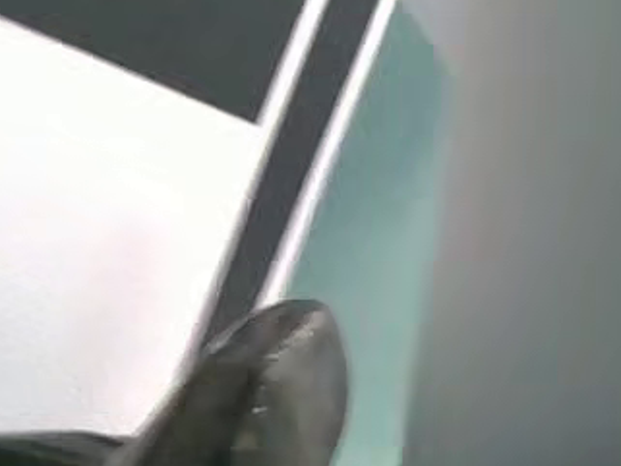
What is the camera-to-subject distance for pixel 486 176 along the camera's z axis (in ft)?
0.212

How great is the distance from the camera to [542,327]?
0.210 feet

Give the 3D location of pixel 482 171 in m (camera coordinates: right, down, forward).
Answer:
(0.014, -0.005, 0.065)

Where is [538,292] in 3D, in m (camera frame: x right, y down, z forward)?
(0.019, 0.005, 0.064)

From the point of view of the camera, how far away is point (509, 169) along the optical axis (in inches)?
2.49

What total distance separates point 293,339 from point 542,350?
3.0 cm

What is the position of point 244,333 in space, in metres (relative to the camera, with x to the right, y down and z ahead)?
(-0.007, 0.011, 0.086)

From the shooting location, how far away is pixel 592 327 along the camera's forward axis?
61 millimetres

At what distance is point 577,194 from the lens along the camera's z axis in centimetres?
6.1

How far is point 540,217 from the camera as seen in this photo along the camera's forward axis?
0.206ft

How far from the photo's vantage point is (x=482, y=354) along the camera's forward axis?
0.069 metres

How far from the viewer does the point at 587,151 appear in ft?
0.195

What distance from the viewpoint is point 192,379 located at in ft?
0.250

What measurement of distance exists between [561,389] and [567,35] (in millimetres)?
29
